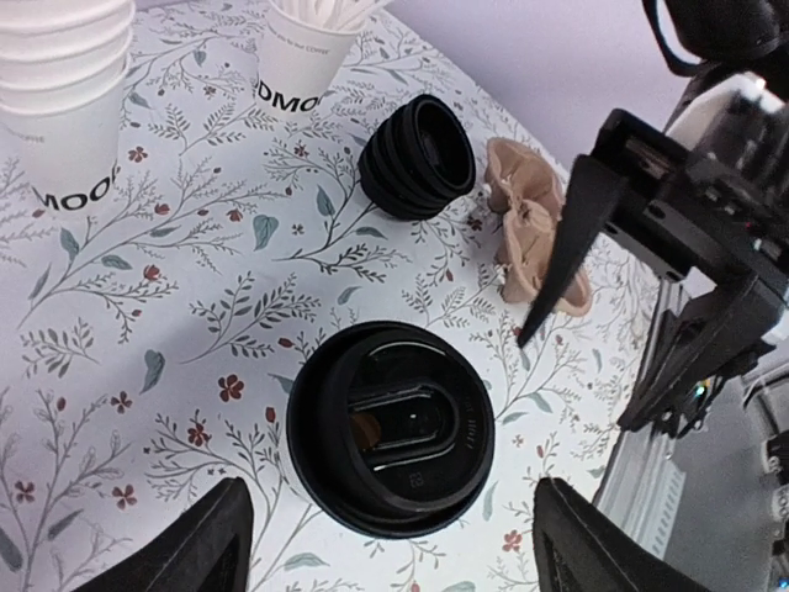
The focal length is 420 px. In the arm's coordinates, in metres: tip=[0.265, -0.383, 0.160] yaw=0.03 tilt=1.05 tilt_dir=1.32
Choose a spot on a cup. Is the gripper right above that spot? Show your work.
Cup: pixel (302, 56)
Going straight down, the gripper lands at: (332, 506)
Error right in the picture ~ -0.043 m
Error up in the picture ~ 0.309 m
Picture right, in the arm's axes = (cos(yaw), sin(yaw)) = (cos(0.03), sin(0.03)) = (1.000, 0.030)
Picture up, in the arm's axes = (-sin(yaw), cos(yaw)) = (-0.030, 1.000)
Move = error right * picture right + error up * picture up = -0.043 * (1.000, 0.030) + 0.309 * (-0.030, 1.000) = (-0.052, 0.308) m
Target = tip + move = (0.265, -0.383) + (-0.052, 0.308) = (0.213, -0.075) m
Length of the move = sqrt((-0.052)**2 + 0.308**2) = 0.312 m
Lined up (within 0.02 m)? 0.312 >= 0.02, so no
